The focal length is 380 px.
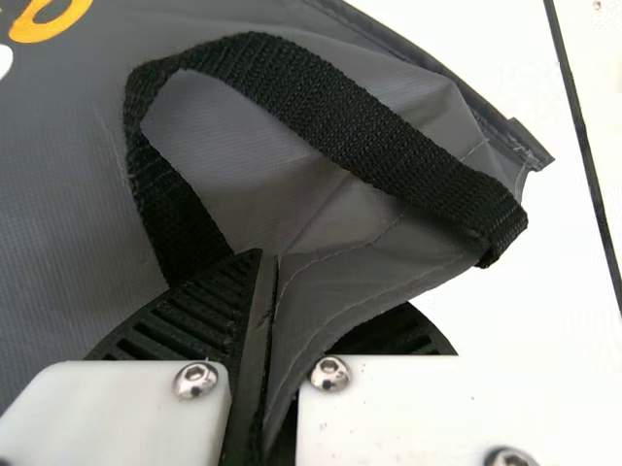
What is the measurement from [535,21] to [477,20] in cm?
9.1

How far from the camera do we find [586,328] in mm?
421

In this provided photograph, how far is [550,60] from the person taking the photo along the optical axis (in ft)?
1.511

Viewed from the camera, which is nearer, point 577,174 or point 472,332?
point 472,332

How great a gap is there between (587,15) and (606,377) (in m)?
0.452

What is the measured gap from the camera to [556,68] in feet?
1.516

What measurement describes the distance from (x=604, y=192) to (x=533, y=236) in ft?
0.428

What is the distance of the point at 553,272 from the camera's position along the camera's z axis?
416 mm

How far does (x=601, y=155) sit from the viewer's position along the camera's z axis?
46.2 cm

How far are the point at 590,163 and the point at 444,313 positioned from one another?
0.911 ft

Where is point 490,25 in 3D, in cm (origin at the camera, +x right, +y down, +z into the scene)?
(21.0, -23.5, 43.9)

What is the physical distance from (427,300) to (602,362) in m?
0.237

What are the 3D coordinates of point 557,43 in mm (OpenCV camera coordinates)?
(308, -230, 469)

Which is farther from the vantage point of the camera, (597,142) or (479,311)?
(597,142)

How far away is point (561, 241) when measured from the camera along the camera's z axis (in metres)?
0.425

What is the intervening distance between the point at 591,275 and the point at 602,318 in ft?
0.166

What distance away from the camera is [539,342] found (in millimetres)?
399

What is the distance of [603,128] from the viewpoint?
0.470m

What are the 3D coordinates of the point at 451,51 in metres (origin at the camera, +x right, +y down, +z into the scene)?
(0.154, -0.192, 0.413)

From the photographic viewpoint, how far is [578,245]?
1.419ft
